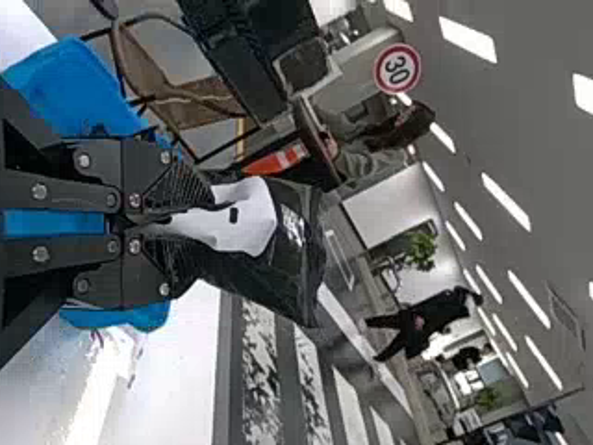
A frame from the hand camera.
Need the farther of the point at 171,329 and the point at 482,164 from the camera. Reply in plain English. In this photo, of the point at 171,329 and the point at 482,164, the more distant one is the point at 482,164.
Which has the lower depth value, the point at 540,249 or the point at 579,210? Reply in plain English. Of the point at 540,249 and the point at 579,210, nearest the camera position is the point at 579,210.
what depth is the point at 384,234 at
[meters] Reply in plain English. In this image, the depth of the point at 384,234 is roughly 7.81 m.
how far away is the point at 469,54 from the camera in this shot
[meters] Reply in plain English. The range from the camera to the point at 469,54 is 4.06 m.
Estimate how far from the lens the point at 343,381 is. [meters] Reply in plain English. The distance from the camera to the point at 343,381 is 3.76 m.
